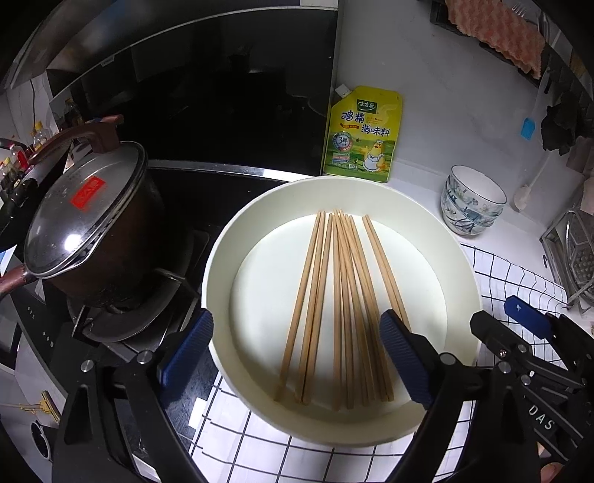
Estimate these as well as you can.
- Who's closer to the camera, the surface at (268, 137) or the surface at (143, 346)?
- The surface at (143, 346)
- How distant is the surface at (226, 272) from the surface at (449, 156)? (Unit: m)
- 0.44 m
- Can you tell how far the surface at (243, 166) is from the camera? (Unit: m)
- 0.39 m
- Tell me which of the surface at (449, 156) and the surface at (226, 272) sits nearer to the lens.
- The surface at (226, 272)
- Checking: how far is the surface at (435, 305) from my camera right now? (Unit: m)
- 0.24 m
- I'd like to know the distance between the surface at (243, 166) and the surface at (435, 305). (Unit: m)
- 0.38 m
- The surface at (151, 158) is how far from the camera? (Unit: m)
- 0.42 m
